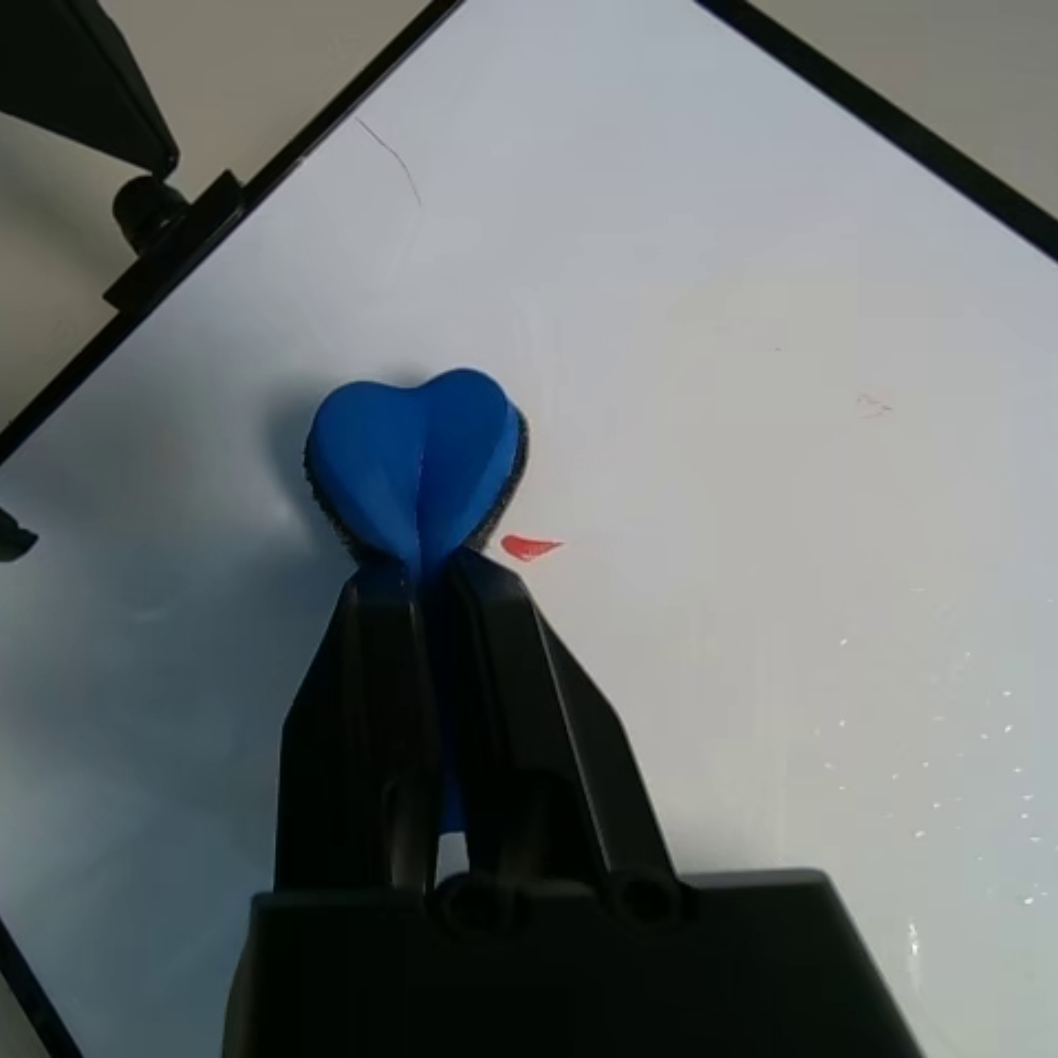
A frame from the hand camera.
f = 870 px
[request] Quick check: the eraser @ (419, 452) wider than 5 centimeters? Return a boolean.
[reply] False
